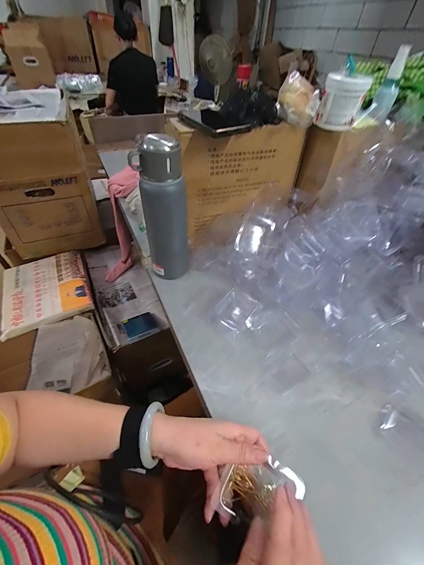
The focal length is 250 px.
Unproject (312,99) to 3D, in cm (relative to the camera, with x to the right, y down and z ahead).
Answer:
(19.0, -34.6, 46.9)

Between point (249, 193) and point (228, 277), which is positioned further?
point (249, 193)

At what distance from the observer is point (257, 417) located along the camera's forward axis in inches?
14.27

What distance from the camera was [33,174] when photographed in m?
0.83

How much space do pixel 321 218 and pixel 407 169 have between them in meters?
0.19

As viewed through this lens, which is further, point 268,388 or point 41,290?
point 41,290

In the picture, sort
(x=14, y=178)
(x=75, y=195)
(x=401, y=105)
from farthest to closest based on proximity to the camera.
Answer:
1. (x=75, y=195)
2. (x=14, y=178)
3. (x=401, y=105)

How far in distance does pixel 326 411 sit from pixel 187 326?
10.56 inches

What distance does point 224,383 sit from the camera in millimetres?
398

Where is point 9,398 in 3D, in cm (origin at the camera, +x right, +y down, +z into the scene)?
(-24.8, 14.2, 30.3)

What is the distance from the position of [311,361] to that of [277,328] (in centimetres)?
8.0

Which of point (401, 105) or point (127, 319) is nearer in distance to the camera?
point (401, 105)

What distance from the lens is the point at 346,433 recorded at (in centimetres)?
35.4

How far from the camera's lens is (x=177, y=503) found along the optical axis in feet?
1.63

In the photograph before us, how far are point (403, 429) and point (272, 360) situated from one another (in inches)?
7.94

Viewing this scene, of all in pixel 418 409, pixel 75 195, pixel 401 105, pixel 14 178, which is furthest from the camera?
pixel 75 195

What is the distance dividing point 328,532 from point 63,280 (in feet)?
3.35

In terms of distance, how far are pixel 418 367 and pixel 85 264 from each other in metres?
1.16

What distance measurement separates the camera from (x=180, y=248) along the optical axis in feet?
1.76

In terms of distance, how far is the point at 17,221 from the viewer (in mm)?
944

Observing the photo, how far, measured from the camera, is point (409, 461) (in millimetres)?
333

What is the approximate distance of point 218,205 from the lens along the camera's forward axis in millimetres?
586

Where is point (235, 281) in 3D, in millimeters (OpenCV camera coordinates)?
(49, -3, 520)
